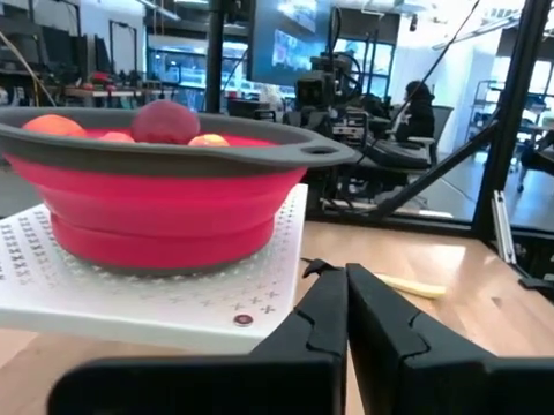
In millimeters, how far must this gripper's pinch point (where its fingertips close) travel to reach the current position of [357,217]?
682

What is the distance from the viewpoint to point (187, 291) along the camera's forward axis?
0.211 m

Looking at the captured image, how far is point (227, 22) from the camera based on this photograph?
1231mm

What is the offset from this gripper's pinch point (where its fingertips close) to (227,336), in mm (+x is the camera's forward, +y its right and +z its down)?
(70, -42, 41)

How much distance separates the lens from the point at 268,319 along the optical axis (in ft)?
0.626

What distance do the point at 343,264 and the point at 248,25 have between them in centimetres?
87.1

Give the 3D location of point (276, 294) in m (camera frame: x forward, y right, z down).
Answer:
(0.215, 0.000, 0.050)

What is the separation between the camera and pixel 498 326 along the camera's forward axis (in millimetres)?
438

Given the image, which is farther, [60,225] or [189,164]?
[60,225]

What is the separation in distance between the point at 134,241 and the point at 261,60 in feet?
3.475

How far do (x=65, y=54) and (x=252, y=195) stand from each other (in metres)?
5.267

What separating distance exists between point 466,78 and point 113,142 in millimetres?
5074

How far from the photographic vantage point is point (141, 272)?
217 millimetres

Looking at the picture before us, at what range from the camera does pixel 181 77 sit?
5.054 meters

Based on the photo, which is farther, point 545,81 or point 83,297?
point 545,81

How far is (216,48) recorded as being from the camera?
1.253 m

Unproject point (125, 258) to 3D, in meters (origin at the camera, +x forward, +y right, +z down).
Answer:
(0.211, -0.082, 0.028)

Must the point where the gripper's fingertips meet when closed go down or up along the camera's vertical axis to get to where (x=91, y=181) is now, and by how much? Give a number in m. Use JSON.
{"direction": "up", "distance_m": 0.032}

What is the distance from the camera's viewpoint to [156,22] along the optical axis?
5.014 meters

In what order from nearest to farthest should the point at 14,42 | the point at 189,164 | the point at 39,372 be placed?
the point at 189,164, the point at 39,372, the point at 14,42

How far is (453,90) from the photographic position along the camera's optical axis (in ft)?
14.660

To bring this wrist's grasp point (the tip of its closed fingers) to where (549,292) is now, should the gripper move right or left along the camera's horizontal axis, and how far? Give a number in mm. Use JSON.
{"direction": "right", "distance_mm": 400}

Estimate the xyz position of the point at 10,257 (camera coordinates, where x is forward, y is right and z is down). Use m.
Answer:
(0.232, -0.157, 0.030)

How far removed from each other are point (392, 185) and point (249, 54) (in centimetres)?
58.9

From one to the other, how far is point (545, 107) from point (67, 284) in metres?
5.442

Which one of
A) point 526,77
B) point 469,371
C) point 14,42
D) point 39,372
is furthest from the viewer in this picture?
point 14,42

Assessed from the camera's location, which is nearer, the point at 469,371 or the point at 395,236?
the point at 469,371
